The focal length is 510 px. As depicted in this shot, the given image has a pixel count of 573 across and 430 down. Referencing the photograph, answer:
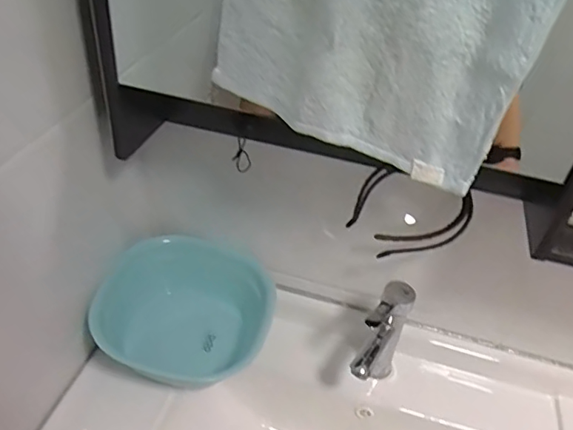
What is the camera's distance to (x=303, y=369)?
0.758 meters

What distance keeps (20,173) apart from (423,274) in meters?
0.531

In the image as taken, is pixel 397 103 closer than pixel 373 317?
Yes

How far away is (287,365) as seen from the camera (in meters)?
0.757

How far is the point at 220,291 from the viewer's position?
795mm

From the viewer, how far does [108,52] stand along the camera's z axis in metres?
0.541

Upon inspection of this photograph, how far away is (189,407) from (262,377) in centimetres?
11.0

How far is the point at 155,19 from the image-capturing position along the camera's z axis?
0.690 metres

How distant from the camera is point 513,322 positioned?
76.1cm

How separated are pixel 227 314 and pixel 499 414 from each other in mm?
430

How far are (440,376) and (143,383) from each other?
0.433 meters

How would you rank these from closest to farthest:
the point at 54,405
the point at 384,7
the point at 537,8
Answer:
the point at 537,8, the point at 384,7, the point at 54,405

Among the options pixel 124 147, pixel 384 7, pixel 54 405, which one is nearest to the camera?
pixel 384 7

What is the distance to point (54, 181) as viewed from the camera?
1.907 feet

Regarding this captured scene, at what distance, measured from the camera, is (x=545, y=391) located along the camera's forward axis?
756 mm

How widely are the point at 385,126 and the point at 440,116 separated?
51mm

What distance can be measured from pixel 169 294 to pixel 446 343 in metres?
0.423

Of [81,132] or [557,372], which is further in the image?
[557,372]

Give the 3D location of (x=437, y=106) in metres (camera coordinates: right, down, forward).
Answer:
(0.133, -0.095, 0.453)

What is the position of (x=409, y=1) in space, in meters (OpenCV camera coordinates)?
(0.098, -0.171, 0.410)

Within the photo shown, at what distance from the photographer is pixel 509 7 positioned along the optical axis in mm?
388

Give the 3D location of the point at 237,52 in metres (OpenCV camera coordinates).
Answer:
(-0.045, -0.149, 0.473)

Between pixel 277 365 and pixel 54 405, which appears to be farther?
pixel 277 365
